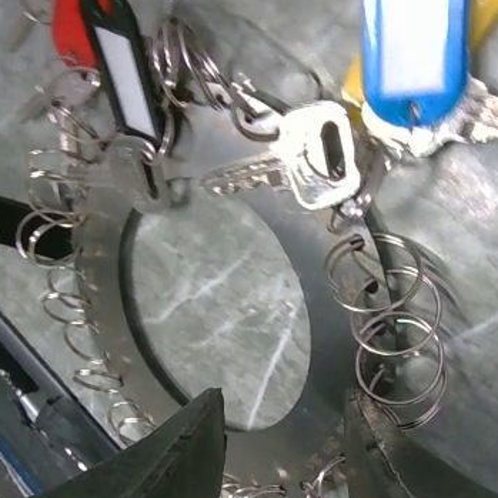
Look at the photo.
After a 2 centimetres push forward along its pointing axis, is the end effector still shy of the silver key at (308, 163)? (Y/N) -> Y
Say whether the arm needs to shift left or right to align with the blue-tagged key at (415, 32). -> right
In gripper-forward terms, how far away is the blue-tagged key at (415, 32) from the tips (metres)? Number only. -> 0.037
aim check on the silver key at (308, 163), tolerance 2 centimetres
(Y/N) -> N
